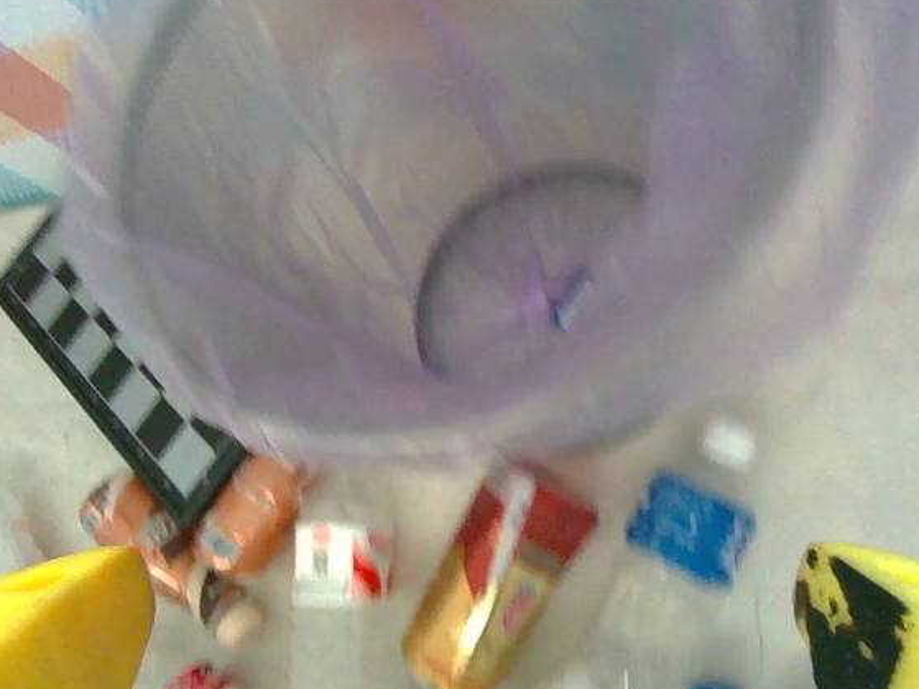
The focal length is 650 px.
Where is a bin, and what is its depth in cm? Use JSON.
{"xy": [272, 186], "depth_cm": 34.0}
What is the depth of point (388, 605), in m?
0.461
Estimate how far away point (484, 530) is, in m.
0.383
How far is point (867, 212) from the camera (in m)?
0.169
